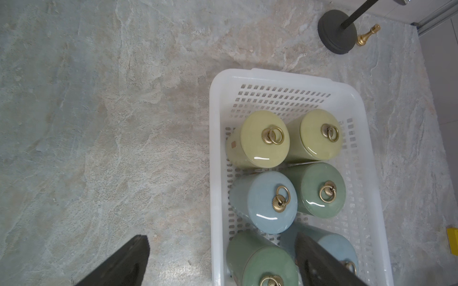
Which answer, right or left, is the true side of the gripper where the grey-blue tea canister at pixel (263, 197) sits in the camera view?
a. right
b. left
a
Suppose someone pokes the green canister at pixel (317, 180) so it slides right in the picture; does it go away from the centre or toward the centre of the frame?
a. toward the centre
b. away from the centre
b
